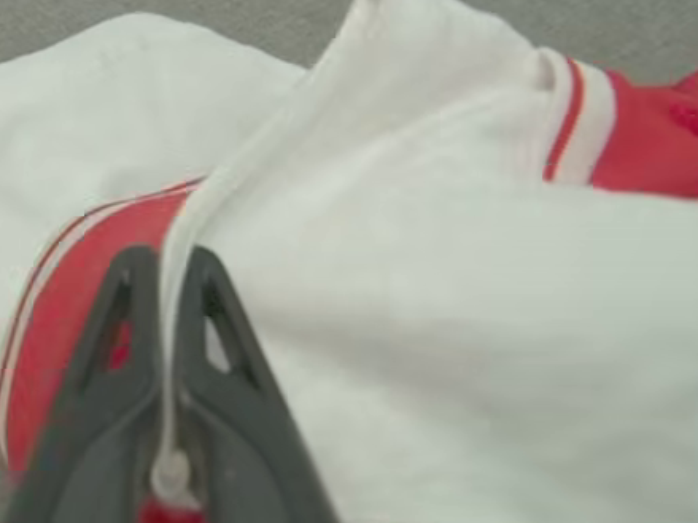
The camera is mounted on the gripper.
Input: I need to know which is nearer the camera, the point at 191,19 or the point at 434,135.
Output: The point at 434,135.
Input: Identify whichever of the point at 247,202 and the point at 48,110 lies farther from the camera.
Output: The point at 48,110.
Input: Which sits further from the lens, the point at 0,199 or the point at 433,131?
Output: The point at 0,199.
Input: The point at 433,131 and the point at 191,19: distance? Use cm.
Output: About 14.1 cm.
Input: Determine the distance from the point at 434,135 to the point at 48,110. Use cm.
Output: About 11.9 cm.
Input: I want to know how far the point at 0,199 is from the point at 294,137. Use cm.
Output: About 10.5 cm.
